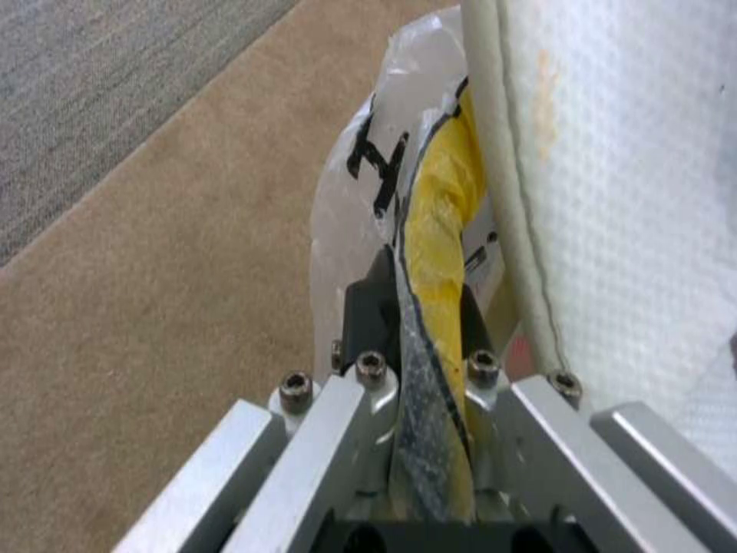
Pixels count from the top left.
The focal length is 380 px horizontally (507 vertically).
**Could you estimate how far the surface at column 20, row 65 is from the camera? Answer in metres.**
The surface at column 20, row 65 sits about 0.535 m away.

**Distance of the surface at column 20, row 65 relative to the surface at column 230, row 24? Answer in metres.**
About 0.314 m apart.

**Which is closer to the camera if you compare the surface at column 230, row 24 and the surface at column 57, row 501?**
The surface at column 57, row 501 sits closer.

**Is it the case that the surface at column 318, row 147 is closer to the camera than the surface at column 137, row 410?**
Nope

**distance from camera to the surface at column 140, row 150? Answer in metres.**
0.518 m or so.

